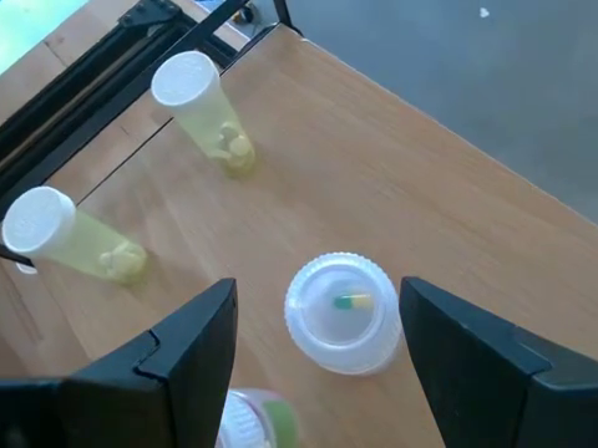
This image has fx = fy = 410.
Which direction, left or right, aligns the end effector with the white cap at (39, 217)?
Left.

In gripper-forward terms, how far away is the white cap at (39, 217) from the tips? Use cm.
Around 4.3 centimeters.

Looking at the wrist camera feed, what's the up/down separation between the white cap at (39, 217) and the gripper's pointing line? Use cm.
0.7 centimeters up.

